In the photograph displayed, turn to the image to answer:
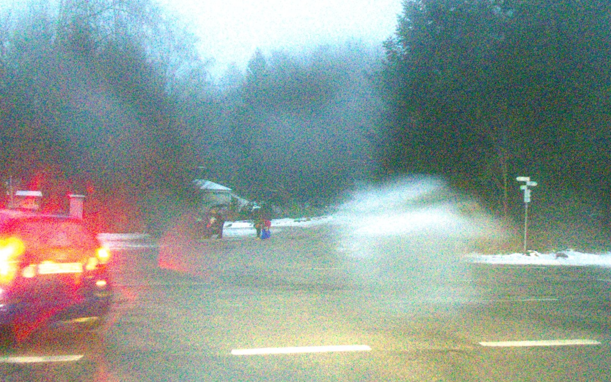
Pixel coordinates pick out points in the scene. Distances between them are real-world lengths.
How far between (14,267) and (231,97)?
1531 inches

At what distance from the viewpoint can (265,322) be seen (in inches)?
376

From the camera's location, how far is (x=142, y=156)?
47.0 meters

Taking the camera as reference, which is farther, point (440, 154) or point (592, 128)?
point (440, 154)

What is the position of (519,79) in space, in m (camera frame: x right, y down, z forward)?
(11.70, -5.80, 37.83)

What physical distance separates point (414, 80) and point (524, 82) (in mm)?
7100

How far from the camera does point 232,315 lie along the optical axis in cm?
1029

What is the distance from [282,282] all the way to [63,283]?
7469 millimetres

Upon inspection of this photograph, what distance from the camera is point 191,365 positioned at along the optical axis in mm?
7048

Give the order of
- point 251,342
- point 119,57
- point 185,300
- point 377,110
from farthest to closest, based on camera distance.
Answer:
point 377,110
point 119,57
point 185,300
point 251,342

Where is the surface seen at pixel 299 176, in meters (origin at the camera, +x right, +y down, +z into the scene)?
(-0.63, -1.43, 73.09)

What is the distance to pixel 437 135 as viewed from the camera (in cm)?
3842

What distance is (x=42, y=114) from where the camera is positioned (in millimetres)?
44611

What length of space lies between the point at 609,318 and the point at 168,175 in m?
38.6

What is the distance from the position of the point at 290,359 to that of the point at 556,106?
33.7m

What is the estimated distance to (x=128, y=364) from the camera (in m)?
7.03

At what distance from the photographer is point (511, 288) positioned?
13.6m

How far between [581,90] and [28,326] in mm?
34773

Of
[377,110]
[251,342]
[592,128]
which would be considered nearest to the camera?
[251,342]

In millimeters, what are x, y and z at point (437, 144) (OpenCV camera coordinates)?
(7381, -2516, 39039)

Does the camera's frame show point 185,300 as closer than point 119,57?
Yes

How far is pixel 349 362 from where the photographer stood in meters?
7.21

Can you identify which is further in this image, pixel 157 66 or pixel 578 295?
pixel 157 66
